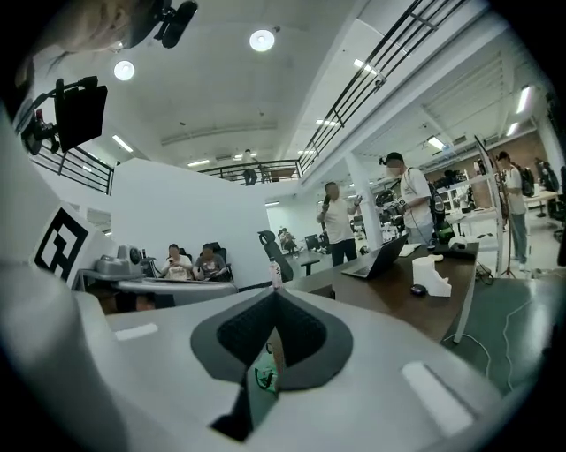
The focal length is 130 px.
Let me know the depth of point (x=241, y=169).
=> Approximately 14.3 ft.
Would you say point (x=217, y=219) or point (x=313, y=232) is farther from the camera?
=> Point (x=313, y=232).
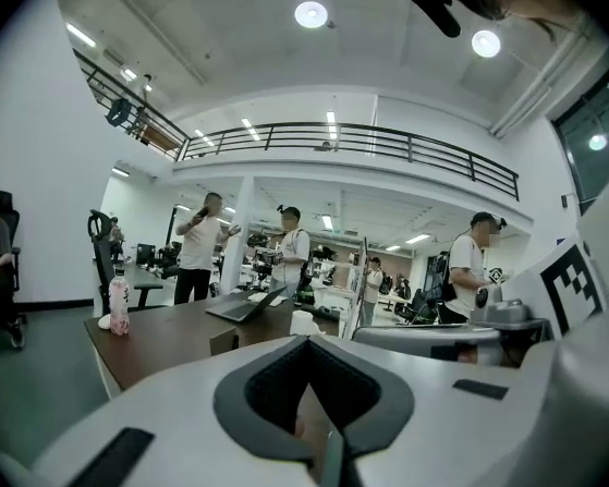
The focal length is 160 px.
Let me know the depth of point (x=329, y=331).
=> Approximately 2.6 ft.
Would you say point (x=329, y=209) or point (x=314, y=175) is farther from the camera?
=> Point (x=329, y=209).
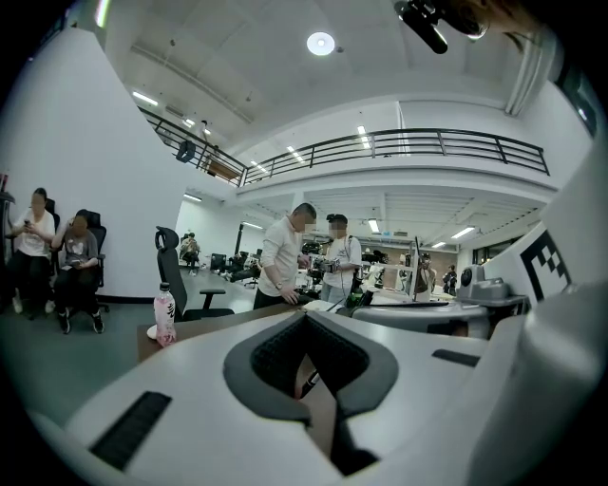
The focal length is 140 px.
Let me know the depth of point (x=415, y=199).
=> Approximately 8.2 ft.
